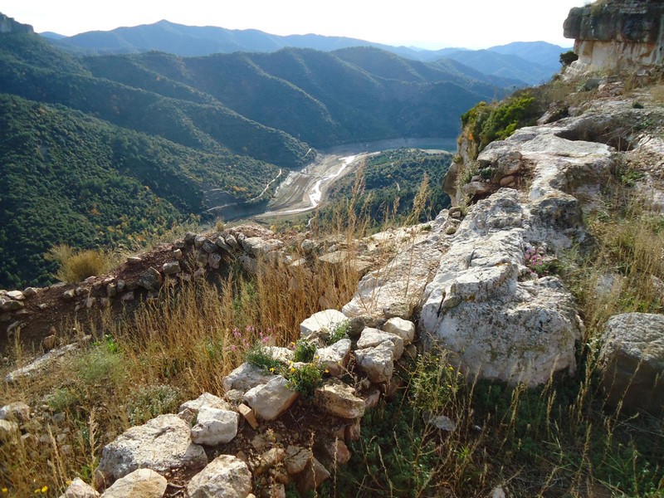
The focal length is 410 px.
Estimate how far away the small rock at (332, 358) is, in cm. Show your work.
Edges: (338, 340), (338, 377)
Real size: about 24.4 cm
Apparent size = 377 - 340 = 37 px
Distance = focal length * real size / apparent size = 410 * 24.4 / 37 = 270.4 cm
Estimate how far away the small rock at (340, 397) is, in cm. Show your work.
Edges: (315, 390), (364, 413)
Real size: about 32.3 cm
Apparent size = sqrt((364 - 315)^2 + (413 - 390)^2) = 54 px
Distance = focal length * real size / apparent size = 410 * 32.3 / 54 = 245.2 cm
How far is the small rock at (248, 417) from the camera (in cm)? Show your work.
Edges: (239, 404), (258, 425)
Real size: about 16.6 cm
Apparent size = sqrt((258 - 239)^2 + (425 - 404)^2) = 28 px
Distance = focal length * real size / apparent size = 410 * 16.6 / 28 = 243.1 cm
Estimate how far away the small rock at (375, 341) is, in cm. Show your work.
Edges: (359, 337), (403, 350)
Real size: about 32.5 cm
Apparent size = sqrt((403 - 359)^2 + (350 - 337)^2) = 46 px
Distance = focal length * real size / apparent size = 410 * 32.5 / 46 = 289.7 cm
